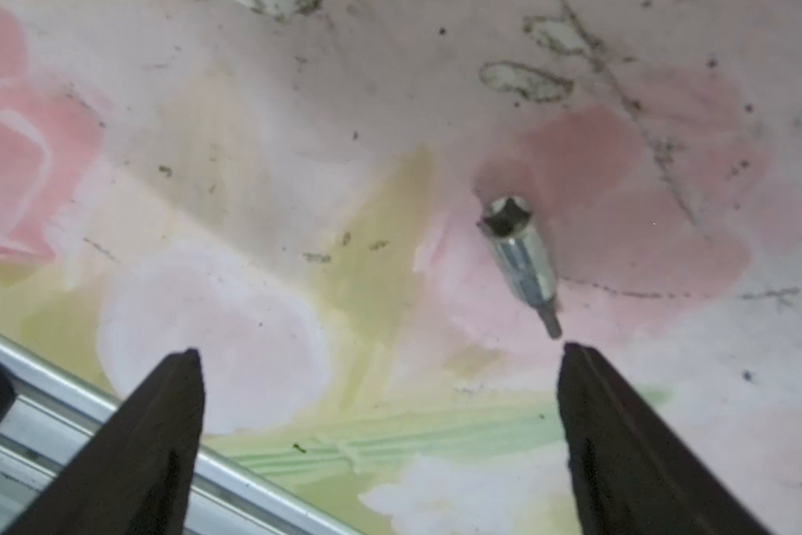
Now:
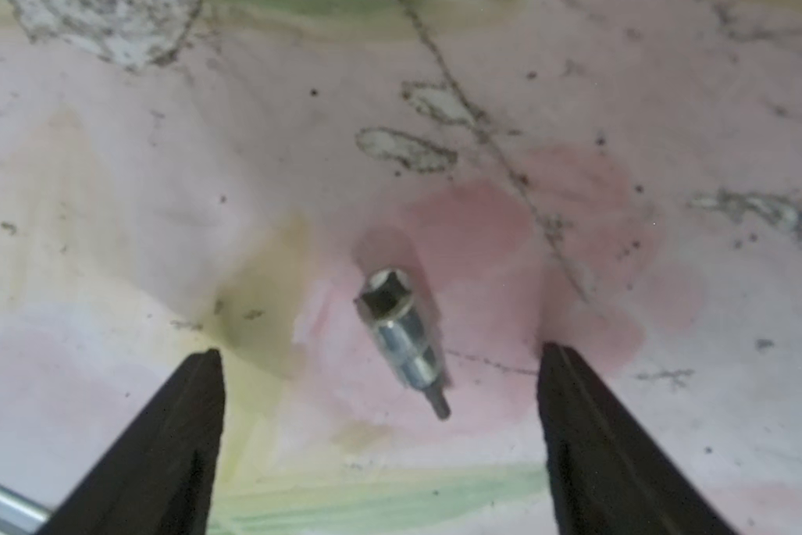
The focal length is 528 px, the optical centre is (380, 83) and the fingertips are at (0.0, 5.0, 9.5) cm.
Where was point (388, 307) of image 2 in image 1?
[507, 230]
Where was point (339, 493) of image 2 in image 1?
[450, 418]
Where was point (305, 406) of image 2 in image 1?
[422, 332]
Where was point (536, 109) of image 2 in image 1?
[650, 36]
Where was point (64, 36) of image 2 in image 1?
out of view
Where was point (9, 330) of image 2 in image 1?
[160, 266]
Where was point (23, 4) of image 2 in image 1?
out of view
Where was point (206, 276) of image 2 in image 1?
[337, 209]
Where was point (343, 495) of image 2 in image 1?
[454, 420]
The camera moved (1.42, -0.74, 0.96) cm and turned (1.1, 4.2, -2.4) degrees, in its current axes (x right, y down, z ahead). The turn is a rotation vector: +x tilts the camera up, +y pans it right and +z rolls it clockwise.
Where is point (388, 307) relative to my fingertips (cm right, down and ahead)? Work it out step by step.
Match in image 1: (507, 230)
Lens distortion: small
With the camera's turn undone = (507, 230) rotated by (-1.1, -4.2, 2.4) degrees = (461, 243)
Shift in x = 461 - 388 = 73 px
Pixels from centre = 461 - 380 = 81 px
Depth = (focal length * move right - pixels from centre * move ahead) / shift = (528 * 1.42 - 81 * 0.96) / 73 = (749.76 - 77.76) / 73 = 672 / 73 = 9.2 cm
Right of the camera: about 0.1 cm
Down from the camera: about 3.7 cm
From the fingertips = (right, down, depth) - fingertips = (0.1, 3.7, 9.2) - (0.0, 5.0, 9.5) = (0.1, -1.3, -0.3) cm
Between the fingers? maybe
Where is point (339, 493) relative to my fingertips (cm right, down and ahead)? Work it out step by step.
Match in image 1: (450, 418)
Lens distortion: small
With the camera's turn undone = (450, 418) rotated by (-1.1, -4.2, 2.4) degrees = (397, 432)
Shift in y = 432 - 493 = -61 px
Pixels from centre = 432 - 83 = 349 px
Depth = (focal length * move down - pixels from centre * move ahead) / shift = (528 * (-0.74) - 349 * 0.96) / (-61) = (-390.72 - 335.04) / (-61) = -725.76 / (-61) = 11.9 cm
Right of the camera: about -0.9 cm
Down from the camera: about 8.7 cm
From the fingertips = (right, down, depth) - fingertips = (-0.9, 8.7, 11.9) - (0.0, 5.0, 9.5) = (-0.9, 3.7, 2.4) cm
Between the fingers? no
